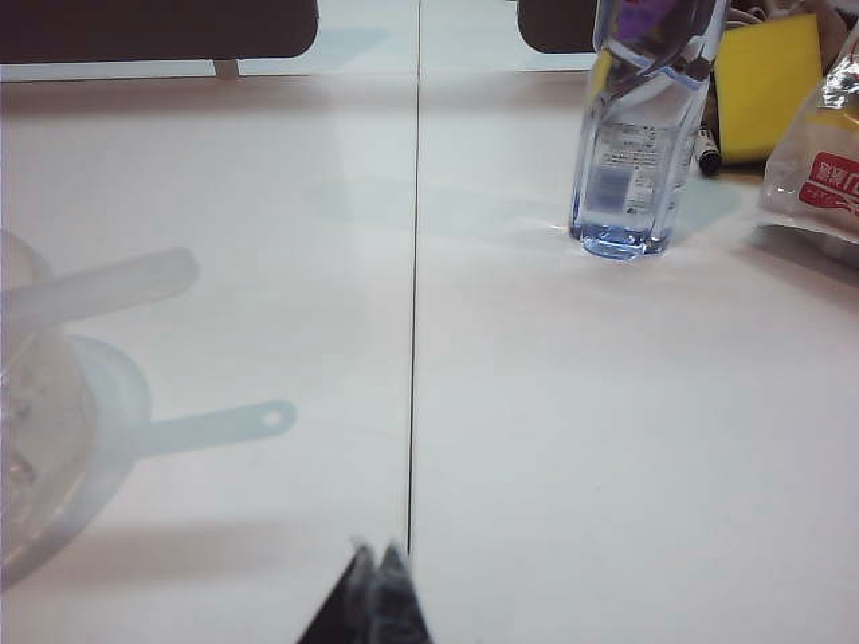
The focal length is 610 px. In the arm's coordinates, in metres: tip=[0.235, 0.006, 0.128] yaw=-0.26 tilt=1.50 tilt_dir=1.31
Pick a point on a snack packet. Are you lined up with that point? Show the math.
Snack packet: pixel (826, 176)
Spot straight below the gripper: below the image
Error right in the image ≈ 0.218 m
Error up in the image ≈ 0.269 m
Image right, in the arm's axes = (cos(yaw), sin(yaw)) = (cos(-0.26), sin(-0.26)) = (0.966, -0.257)
Image up, in the arm's axes = (-sin(yaw), cos(yaw)) = (0.257, 0.966)
Move = error right × image right + error up × image up = 0.218 × (0.966, -0.257) + 0.269 × (0.257, 0.966) = (0.280, 0.204) m
Target = tip + move = (0.235, 0.006) + (0.280, 0.204) = (0.515, 0.210) m
Length of the move = √(0.280² + 0.204²) = 0.346 m
Lined up (within 0.02 m)? 0.346 ≥ 0.02, so no
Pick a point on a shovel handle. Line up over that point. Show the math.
Shovel handle: pixel (101, 287)
Spot straight below the gripper: below the image
Error right in the image ≈ -0.189 m
Error up in the image ≈ 0.234 m
Image right, in the arm's axes = (cos(yaw), sin(yaw)) = (cos(-0.26), sin(-0.26)) = (0.966, -0.257)
Image up, in the arm's axes = (-sin(yaw), cos(yaw)) = (0.257, 0.966)
Move = error right × image right + error up × image up = -0.189 × (0.966, -0.257) + 0.234 × (0.257, 0.966) = (-0.122, 0.275) m
Target = tip + move = (0.235, 0.006) + (-0.122, 0.275) = (0.113, 0.281) m
Length of the move = √((-0.122)² + 0.275²) = 0.301 m
Lined up already (within 0.02 m)? 0.301 ≥ 0.02, so no
